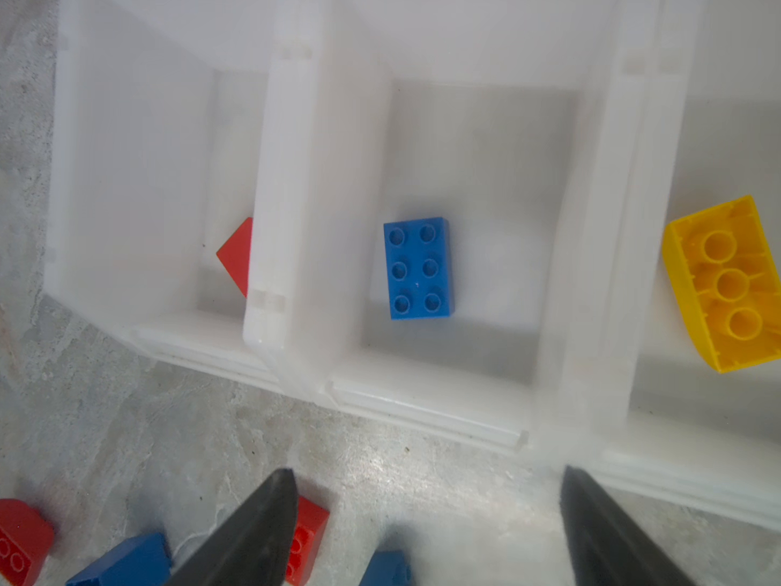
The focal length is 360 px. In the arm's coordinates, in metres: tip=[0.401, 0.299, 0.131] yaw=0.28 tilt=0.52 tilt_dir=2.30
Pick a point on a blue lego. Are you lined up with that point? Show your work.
Blue lego: at (414, 239)
Going straight down, the gripper lands at: (466, 400)
Error right in the image ≈ -0.028 m
Error up in the image ≈ 0.072 m
Image right, in the arm's axes = (cos(yaw), sin(yaw)) = (cos(0.28), sin(0.28)) = (0.961, 0.276)
Image up, in the arm's axes = (-sin(yaw), cos(yaw)) = (-0.276, 0.961)
Move = error right * image right + error up * image up = -0.028 * (0.961, 0.276) + 0.072 * (-0.276, 0.961) = (-0.047, 0.061) m
Goal = tip + move = (0.401, 0.299) + (-0.047, 0.061) = (0.354, 0.360) m
Length of the move = sqrt((-0.047)^2 + 0.061^2) = 0.077 m
Lined up (within 0.02 m)? 0.077 >= 0.02, so no
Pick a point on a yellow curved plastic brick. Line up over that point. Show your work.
Yellow curved plastic brick: at (718, 260)
Going straight down, the gripper lands at: (466, 400)
Error right in the image ≈ 0.106 m
Error up in the image ≈ 0.059 m
Image right, in the arm's axes = (cos(yaw), sin(yaw)) = (cos(0.28), sin(0.28)) = (0.961, 0.276)
Image up, in the arm's axes = (-sin(yaw), cos(yaw)) = (-0.276, 0.961)
Move = error right * image right + error up * image up = 0.106 * (0.961, 0.276) + 0.059 * (-0.276, 0.961) = (0.086, 0.086) m
Goal = tip + move = (0.401, 0.299) + (0.086, 0.086) = (0.487, 0.385) m
Length of the move = sqrt(0.086^2 + 0.086^2) = 0.122 m
Already lined up (within 0.02 m)? 0.122 >= 0.02, so no
